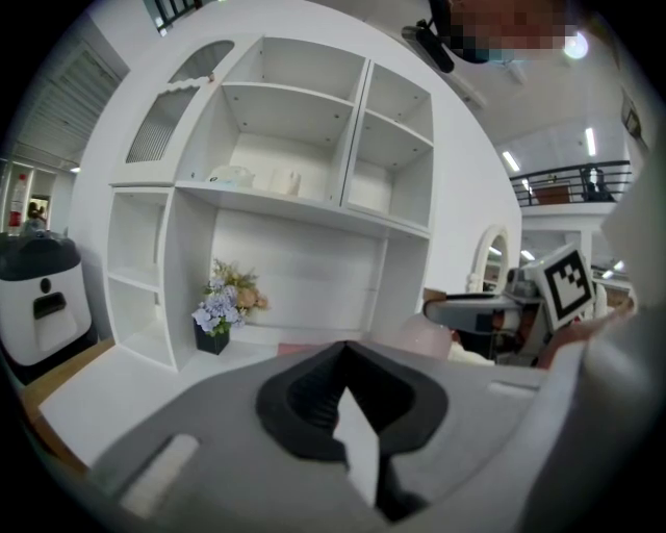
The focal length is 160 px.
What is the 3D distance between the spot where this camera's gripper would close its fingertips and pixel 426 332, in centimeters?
12.5

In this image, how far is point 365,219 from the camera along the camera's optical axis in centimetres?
37.5

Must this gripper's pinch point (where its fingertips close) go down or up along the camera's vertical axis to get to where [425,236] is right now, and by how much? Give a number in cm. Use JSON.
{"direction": "up", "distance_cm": 13.7}

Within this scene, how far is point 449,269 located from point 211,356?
3.909ft

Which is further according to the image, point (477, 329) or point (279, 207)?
point (279, 207)

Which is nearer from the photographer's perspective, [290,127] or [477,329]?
[477,329]

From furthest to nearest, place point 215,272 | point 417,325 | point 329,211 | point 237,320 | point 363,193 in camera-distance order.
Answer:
point 363,193
point 215,272
point 237,320
point 329,211
point 417,325

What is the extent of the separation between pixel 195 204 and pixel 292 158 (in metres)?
0.379

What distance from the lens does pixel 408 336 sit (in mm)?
182

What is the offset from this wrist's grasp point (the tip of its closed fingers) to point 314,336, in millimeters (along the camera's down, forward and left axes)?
(249, 509, 100)

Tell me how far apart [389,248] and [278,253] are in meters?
0.445

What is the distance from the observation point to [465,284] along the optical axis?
2.890ft

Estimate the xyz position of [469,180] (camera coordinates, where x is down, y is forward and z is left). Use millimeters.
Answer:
(-570, 797, -900)

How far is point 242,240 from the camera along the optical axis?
525mm

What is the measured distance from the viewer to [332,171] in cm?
45.8

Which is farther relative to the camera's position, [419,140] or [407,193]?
[407,193]

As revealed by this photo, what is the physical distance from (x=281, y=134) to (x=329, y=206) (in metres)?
0.431

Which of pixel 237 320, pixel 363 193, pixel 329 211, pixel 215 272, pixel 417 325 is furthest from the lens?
pixel 363 193

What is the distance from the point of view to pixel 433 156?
408 millimetres

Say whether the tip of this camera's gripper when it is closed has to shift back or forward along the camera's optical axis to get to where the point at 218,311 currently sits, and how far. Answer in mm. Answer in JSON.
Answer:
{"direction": "forward", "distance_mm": 240}

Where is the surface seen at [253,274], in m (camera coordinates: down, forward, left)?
(0.036, 0.549, 0.313)

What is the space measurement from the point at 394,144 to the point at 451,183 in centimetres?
56.4

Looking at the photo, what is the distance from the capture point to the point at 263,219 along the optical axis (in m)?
0.535

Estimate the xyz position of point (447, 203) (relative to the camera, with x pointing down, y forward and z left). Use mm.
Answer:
(-350, 754, -634)

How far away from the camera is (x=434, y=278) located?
784mm

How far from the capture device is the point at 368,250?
65.5 cm
